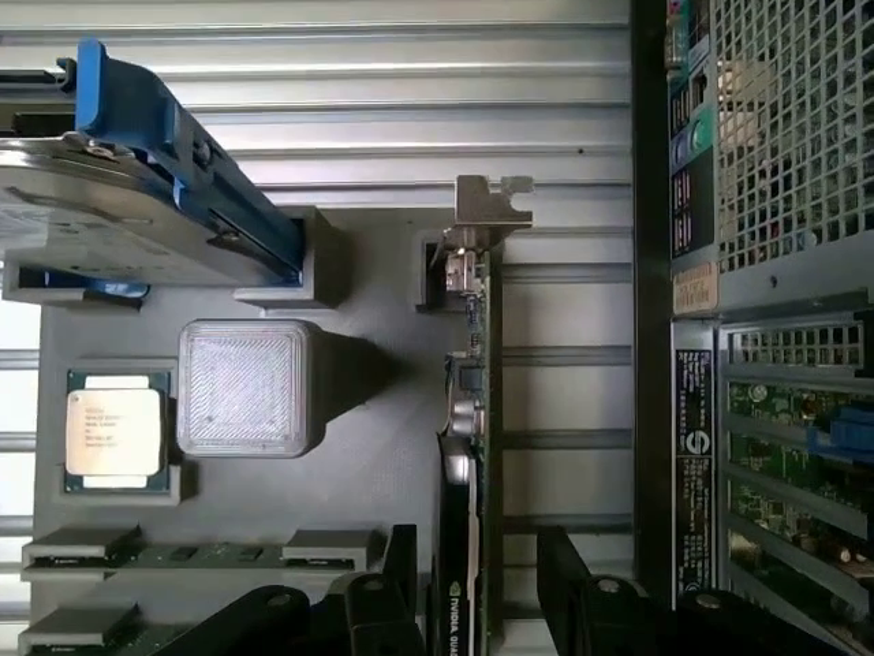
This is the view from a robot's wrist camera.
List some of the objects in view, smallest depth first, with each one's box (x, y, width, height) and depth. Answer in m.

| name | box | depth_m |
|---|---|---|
| clear plastic box | [178, 320, 152, 138] | 0.109 |
| CPU processor | [64, 372, 105, 121] | 0.235 |

